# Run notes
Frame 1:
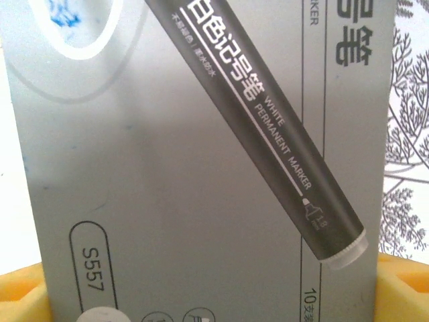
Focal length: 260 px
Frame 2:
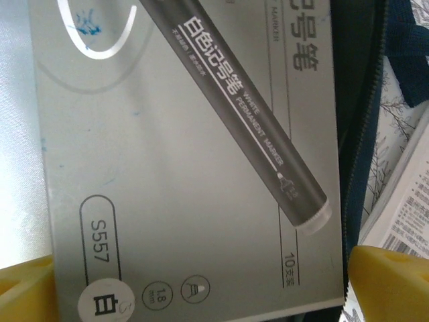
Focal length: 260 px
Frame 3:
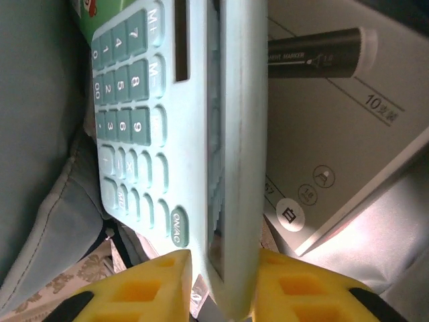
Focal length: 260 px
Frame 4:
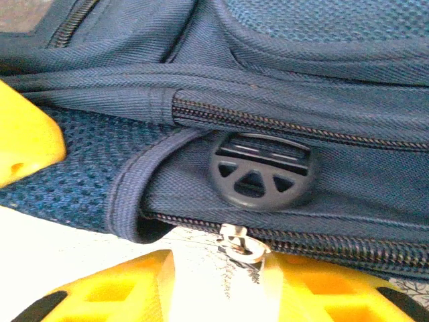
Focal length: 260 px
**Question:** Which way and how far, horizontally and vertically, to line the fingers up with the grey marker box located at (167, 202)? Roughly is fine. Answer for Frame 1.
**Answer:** 13 mm left, 37 mm up

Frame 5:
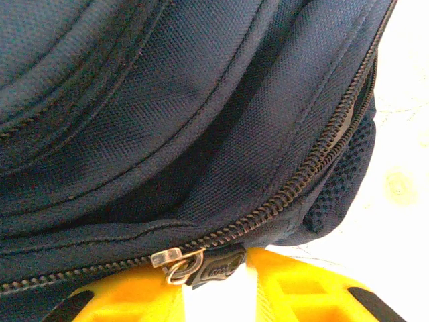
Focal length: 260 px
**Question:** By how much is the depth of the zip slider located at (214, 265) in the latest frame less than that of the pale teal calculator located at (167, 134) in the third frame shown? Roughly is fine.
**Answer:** 22 mm

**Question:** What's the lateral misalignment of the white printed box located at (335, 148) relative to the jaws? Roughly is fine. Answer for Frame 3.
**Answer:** 39 mm right

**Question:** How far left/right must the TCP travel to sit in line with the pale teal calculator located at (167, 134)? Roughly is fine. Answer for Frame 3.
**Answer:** 20 mm left

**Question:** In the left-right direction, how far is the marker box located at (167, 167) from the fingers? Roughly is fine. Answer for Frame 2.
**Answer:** 15 mm left

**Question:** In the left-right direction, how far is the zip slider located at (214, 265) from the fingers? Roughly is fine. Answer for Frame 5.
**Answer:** 2 mm left

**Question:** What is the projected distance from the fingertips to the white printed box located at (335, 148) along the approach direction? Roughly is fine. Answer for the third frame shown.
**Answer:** 12 mm

